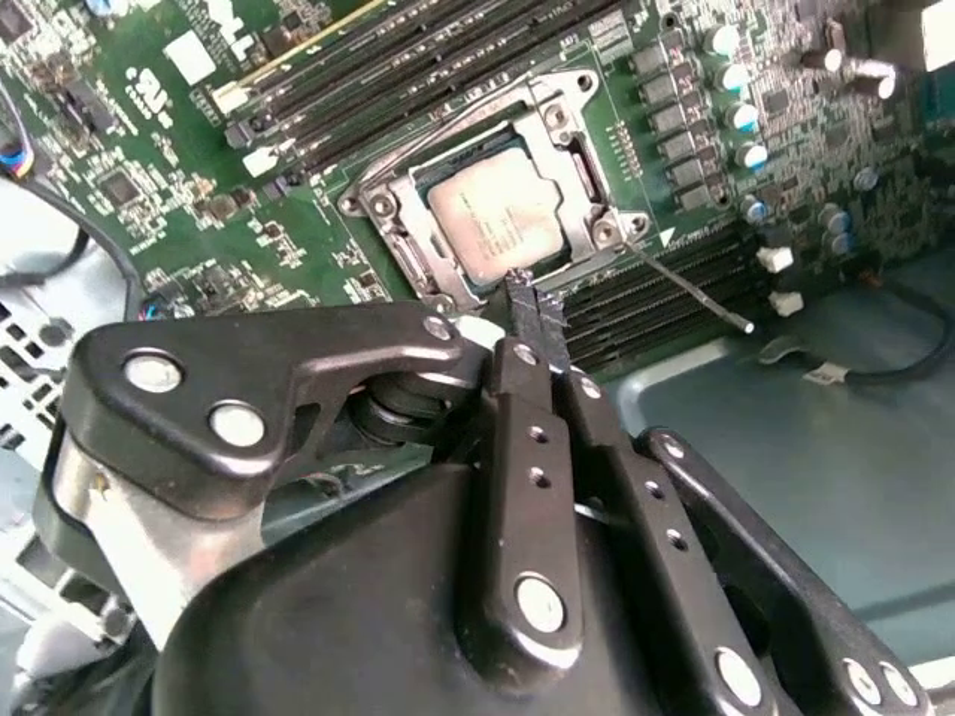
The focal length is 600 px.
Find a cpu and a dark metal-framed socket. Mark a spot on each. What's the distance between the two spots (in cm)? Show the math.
Cpu: pixel (500, 218), depth ≈ 21.7 cm
Dark metal-framed socket: pixel (391, 240), depth ≈ 22.5 cm
Difference across the image ≈ 4.2 cm
Depth difference = 22.5 - 21.7 = 0.8 cm
Total distance = √(difference across the image² + depth difference²) = √(4.2² + 0.8²) = 4.3 cm
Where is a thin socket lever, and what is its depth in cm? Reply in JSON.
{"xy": [690, 288], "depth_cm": 23.5}
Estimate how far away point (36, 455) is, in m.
0.184
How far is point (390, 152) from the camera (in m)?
0.211
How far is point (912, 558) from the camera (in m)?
0.151
